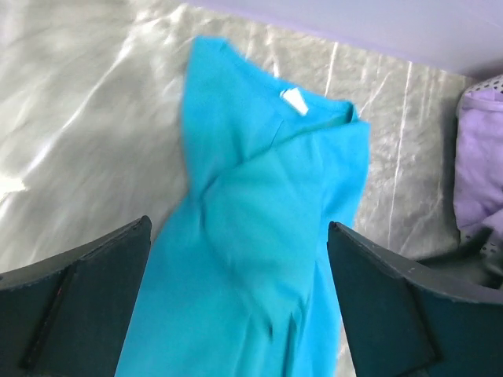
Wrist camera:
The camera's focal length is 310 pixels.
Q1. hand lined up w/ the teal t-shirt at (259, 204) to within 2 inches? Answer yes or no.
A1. No.

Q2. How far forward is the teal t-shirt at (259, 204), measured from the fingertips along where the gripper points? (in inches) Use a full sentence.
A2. Along the tool axis, the teal t-shirt at (259, 204) sits beyond the tool tip by 3.1 inches.

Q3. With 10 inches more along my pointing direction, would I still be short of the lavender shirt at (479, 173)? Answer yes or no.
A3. No.

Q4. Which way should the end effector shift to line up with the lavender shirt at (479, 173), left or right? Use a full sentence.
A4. The side of the gripper that the lavender shirt at (479, 173) is on is the right.

